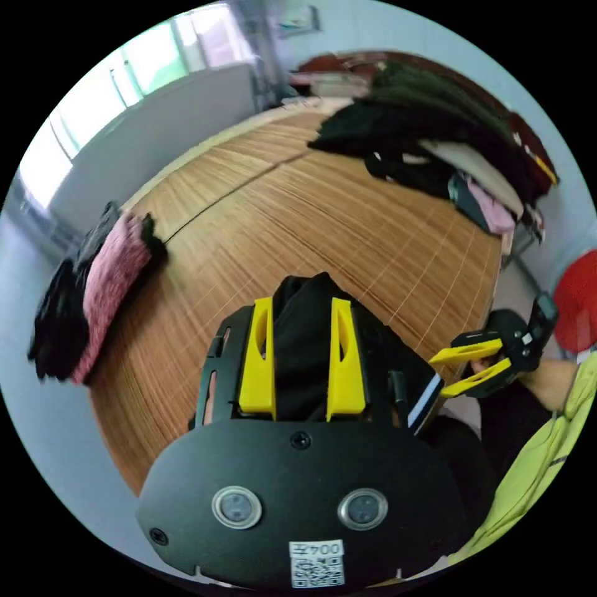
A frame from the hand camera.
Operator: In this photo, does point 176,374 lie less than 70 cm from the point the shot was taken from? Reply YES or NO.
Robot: YES.
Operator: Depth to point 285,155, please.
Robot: 55.1 cm.
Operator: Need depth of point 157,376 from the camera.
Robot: 31.9 cm.
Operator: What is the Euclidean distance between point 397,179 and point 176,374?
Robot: 82.3 cm.
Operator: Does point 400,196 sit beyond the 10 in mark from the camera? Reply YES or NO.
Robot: YES.
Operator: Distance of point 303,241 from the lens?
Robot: 38.7 cm.
